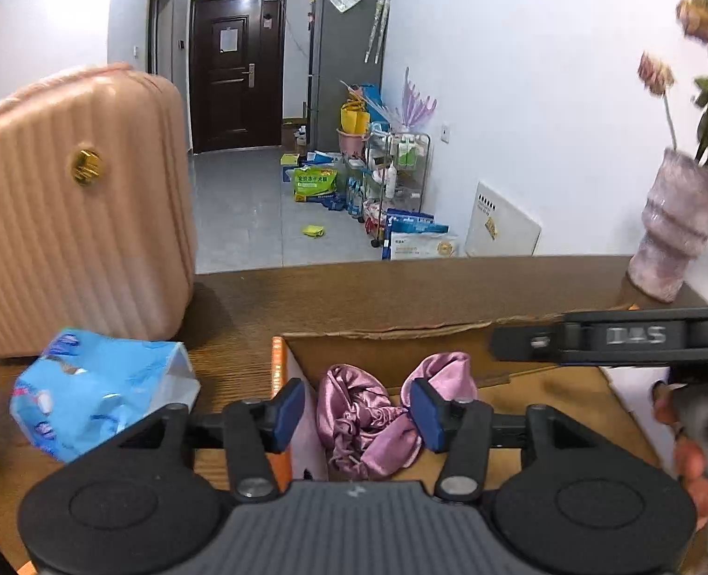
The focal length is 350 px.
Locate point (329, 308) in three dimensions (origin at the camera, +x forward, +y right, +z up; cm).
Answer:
(35.2, -2.5, -2.1)

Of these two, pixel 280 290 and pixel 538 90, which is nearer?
pixel 280 290

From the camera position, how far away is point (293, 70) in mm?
3628

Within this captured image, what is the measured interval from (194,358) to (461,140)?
1.53 metres

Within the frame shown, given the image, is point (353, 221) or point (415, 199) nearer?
point (415, 199)

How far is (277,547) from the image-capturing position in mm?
42

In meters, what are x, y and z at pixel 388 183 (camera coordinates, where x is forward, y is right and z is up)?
(1.871, 0.187, 0.579)

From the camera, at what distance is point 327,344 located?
22.5 cm

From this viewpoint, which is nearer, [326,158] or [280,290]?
[280,290]

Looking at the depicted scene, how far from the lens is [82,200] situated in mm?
181

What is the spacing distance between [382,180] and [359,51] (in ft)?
4.23

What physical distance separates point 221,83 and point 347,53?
2127 millimetres

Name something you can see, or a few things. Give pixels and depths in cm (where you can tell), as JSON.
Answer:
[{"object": "worktop", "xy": [360, 291], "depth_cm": 37.8}, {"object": "blue tissue pack", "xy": [99, 389], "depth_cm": 16.9}, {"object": "vase", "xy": [671, 236]}, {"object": "pink satin cloth", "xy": [367, 425], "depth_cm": 19.9}, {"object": "cardboard box", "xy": [407, 338], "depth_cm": 23.2}, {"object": "pink suitcase", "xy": [80, 198], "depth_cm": 18.0}]

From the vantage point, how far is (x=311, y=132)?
103.70 inches

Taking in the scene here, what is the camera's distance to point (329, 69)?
2312 millimetres

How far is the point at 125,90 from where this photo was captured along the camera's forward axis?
0.542ft

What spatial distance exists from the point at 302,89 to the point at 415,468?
446.1 centimetres

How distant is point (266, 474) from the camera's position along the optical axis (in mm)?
63
